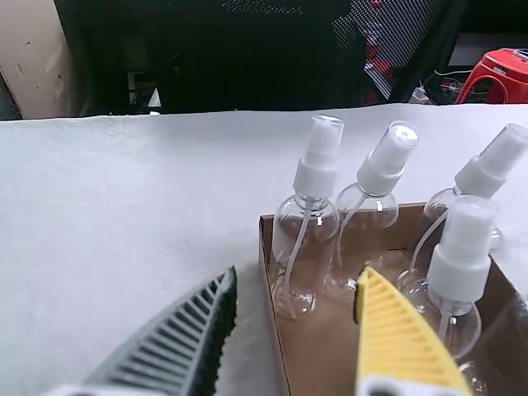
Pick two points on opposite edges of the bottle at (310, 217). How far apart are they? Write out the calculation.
Actual span ≈ 3.9 cm
Opposite edges: (276, 214), (338, 221)
Span in the image = √((338 - 276)² + (221 - 214)²) = 62 px
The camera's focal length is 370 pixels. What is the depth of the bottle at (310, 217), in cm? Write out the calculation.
Depth = focal length · actual span / span in the image = 370 · 3.9 / 62 = 23.3 cm
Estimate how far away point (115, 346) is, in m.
0.268
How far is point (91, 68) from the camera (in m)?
1.467
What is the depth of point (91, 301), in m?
0.295
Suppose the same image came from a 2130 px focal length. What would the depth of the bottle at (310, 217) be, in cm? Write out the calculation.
Depth = focal length · actual span / span in the image = 2130 · 3.9 / 62 = 134.0 cm
